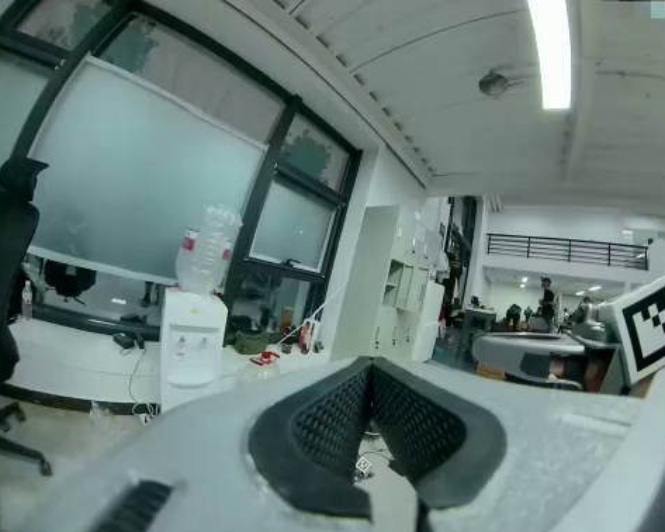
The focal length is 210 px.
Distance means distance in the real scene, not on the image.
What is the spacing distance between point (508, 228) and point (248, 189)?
8328 mm

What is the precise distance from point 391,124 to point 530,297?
24.206 feet

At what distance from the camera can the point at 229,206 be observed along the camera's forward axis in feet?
5.047

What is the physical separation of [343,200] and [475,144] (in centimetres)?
165.7

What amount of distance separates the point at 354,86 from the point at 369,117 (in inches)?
13.05

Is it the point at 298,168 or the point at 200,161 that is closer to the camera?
the point at 200,161

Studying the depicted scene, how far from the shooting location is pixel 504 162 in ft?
6.176

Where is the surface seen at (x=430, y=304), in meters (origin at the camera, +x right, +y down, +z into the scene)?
(1.170, 0.480, 2.353)

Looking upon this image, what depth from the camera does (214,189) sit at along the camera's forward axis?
1.444m

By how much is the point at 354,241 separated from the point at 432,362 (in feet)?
6.130

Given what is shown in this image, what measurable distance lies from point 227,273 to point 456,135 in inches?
102.96

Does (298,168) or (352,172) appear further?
(352,172)

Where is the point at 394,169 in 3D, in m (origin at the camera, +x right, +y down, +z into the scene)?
(0.707, -1.145, 2.282)

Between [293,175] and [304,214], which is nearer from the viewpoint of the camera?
[293,175]

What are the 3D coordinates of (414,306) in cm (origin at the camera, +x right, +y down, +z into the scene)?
(70.7, 36.1, 175.4)

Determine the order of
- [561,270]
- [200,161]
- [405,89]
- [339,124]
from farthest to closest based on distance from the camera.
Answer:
[561,270], [339,124], [405,89], [200,161]

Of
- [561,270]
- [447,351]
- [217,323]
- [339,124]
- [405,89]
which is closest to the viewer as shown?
[217,323]

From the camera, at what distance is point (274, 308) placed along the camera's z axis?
2171 mm

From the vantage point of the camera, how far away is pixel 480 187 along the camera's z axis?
7.512 ft

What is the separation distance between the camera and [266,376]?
131.0 cm

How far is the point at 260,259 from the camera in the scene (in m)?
1.735

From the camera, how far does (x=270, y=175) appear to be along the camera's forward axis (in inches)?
64.46

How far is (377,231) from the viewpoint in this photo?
1846 mm
